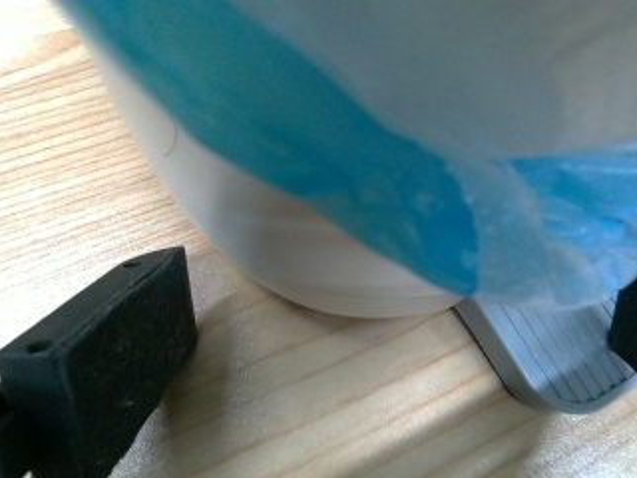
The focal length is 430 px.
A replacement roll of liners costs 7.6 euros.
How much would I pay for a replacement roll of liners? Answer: A replacement roll of liners costs 7.6 euros.
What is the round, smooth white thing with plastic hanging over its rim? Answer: It looks like a white bin or bucket with a plastic liner bag.
Pixel (6, 283) and pixel (88, 66): which is further from the camera? Answer: pixel (88, 66)
What distance separates the grey pedal at (552, 349) from the camera? Use m. Roughly is fine. Leave out the unit. Answer: 0.08
Please tell me the depth of pixel (321, 451) as seen from the camera. Use m. Roughly is fine. Leave out the unit. Answer: 0.09
Give the depth of pixel (114, 377) relative to the camera. Use m. Roughly is fine. Leave out the unit. Answer: 0.06
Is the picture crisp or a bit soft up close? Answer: A bit soft and blurry
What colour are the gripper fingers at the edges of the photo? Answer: Black
